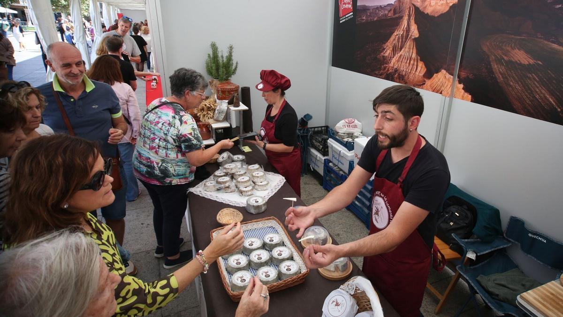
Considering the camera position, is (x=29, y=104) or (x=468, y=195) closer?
(x=29, y=104)

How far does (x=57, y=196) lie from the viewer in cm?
112

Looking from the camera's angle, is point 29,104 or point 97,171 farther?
point 29,104

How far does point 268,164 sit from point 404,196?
1818mm

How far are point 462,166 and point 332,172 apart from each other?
1.79 m

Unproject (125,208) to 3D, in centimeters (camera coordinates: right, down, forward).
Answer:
(-146, 46, 277)

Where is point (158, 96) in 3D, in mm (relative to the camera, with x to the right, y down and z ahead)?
(-2022, -1017, 4879)

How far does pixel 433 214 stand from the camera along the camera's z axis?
5.56 feet

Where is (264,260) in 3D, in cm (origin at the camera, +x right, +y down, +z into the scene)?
(-10, 60, 173)

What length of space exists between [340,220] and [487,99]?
7.14ft

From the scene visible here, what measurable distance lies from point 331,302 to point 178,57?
400cm

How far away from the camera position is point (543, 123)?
230 centimetres

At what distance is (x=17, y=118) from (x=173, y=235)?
60.6 inches

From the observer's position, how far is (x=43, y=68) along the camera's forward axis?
13055mm

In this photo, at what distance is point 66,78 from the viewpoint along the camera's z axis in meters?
2.29

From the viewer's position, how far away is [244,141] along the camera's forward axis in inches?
150

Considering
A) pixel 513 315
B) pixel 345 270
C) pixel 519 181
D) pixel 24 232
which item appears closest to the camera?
pixel 24 232

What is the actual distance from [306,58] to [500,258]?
12.7 ft

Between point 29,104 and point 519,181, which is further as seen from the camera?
point 519,181

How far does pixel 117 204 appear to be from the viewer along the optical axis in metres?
2.69

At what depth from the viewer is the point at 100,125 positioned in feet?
8.23

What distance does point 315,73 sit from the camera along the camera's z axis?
524 centimetres

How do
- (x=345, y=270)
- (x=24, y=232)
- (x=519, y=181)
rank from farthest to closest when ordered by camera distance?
1. (x=519, y=181)
2. (x=345, y=270)
3. (x=24, y=232)
